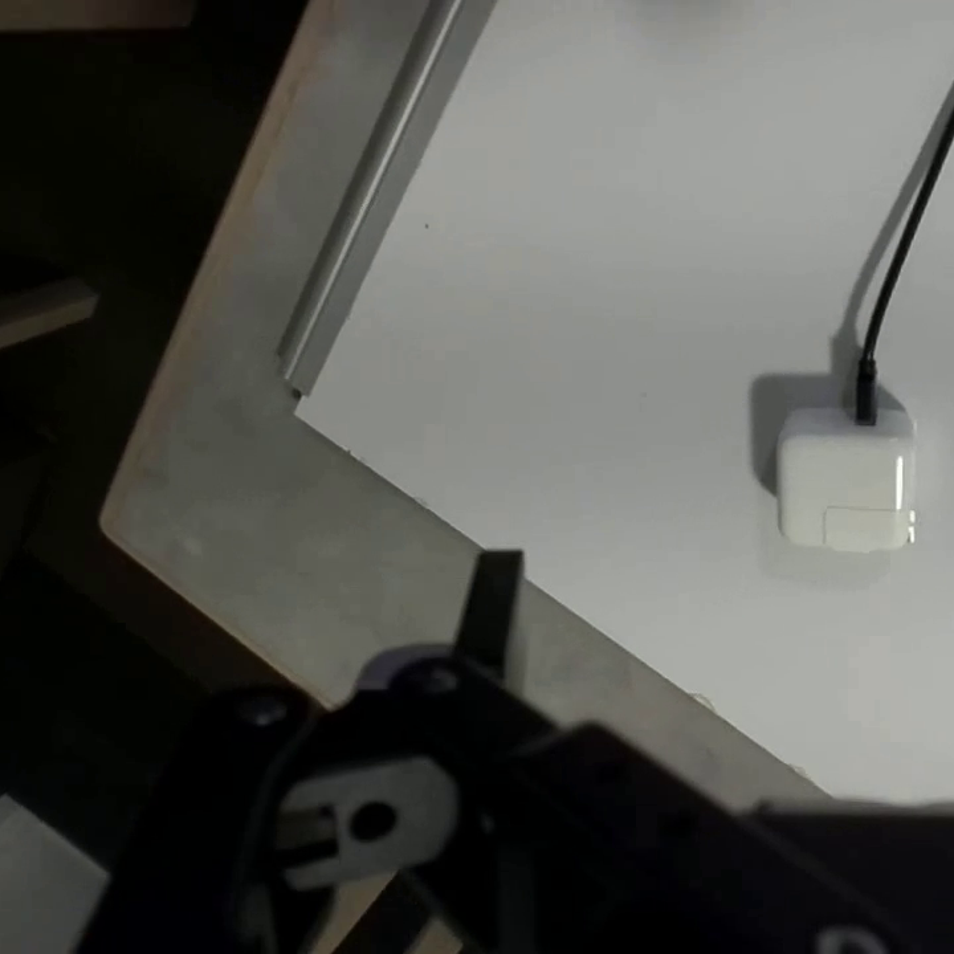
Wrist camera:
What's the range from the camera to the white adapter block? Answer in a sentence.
From where the picture was taken, the white adapter block is about 12.8 inches away.
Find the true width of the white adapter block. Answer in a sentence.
Width-wise, the white adapter block comes in at 1.8 inches.
